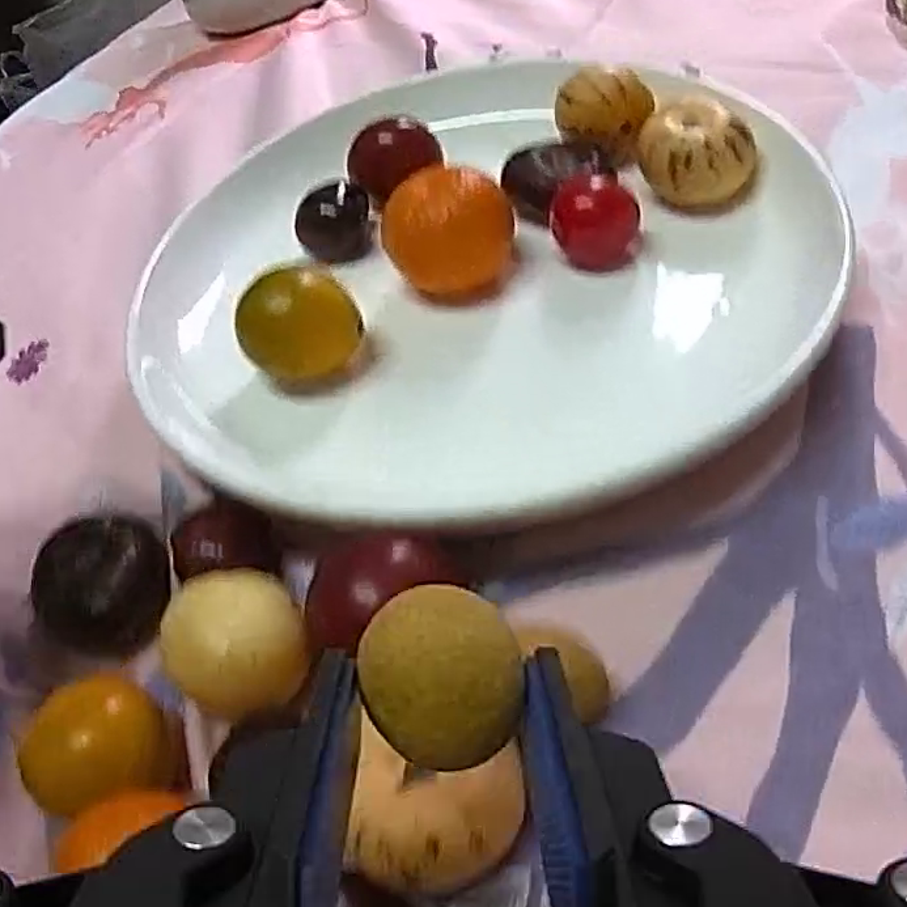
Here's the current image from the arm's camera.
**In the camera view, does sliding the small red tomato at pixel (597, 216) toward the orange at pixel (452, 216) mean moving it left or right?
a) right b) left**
b

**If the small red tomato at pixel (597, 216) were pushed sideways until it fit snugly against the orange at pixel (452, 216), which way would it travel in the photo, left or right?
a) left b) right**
a

